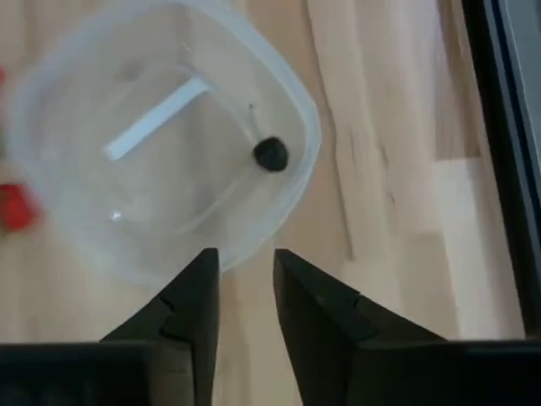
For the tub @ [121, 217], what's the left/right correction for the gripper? 8.0 centimetres to the left.
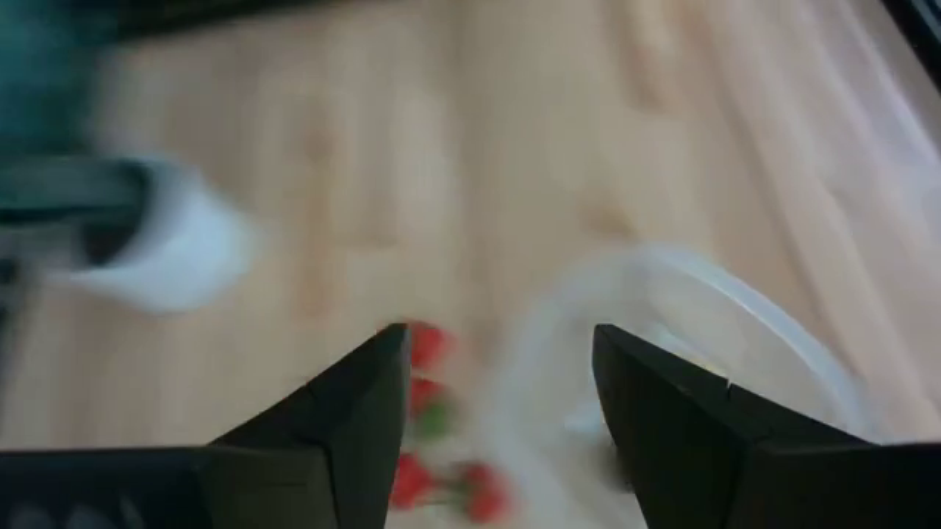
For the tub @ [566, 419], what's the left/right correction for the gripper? 4.9 centimetres to the right.
